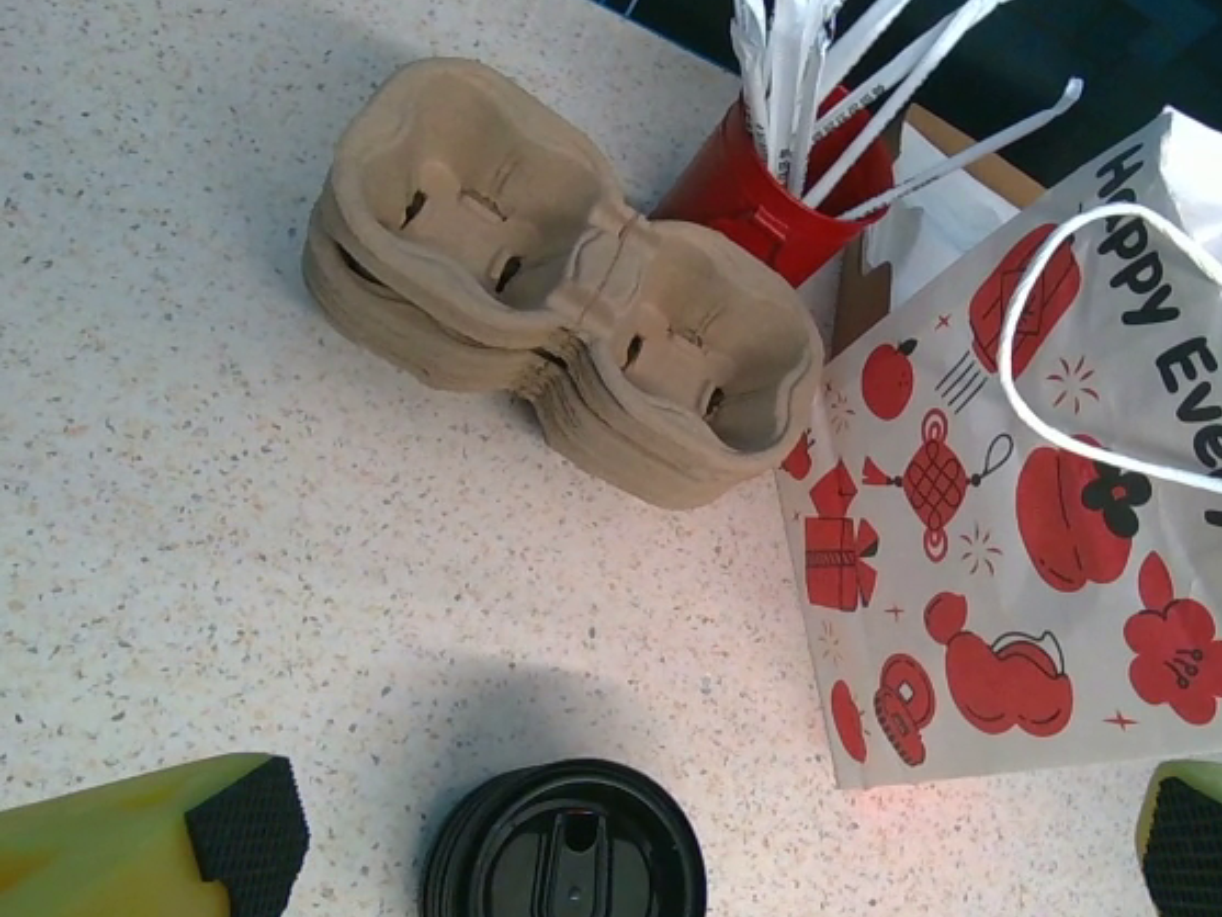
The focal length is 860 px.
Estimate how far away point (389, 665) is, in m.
0.353
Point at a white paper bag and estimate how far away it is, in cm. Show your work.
Pixel: (1025, 606)
Edges: (1070, 177), (1129, 758)
Size in the image = √((1129 - 1070)² + (758 - 177)²) = 584 px
Real size ≈ 20.8 cm
Distance = focal length · real size / size in the image = 860 · 20.8 / 584 = 30.6 cm
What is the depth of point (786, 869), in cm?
40.8
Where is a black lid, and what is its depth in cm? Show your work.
Pixel: (562, 902)
Edges: (424, 887), (705, 887)
Size in the image = 705 - 424 = 281 px
Real size ≈ 10.0 cm
Distance = focal length · real size / size in the image = 860 · 10.0 / 281 = 30.6 cm
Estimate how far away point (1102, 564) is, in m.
0.301
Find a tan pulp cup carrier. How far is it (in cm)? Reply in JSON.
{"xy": [479, 251], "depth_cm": 36.6}
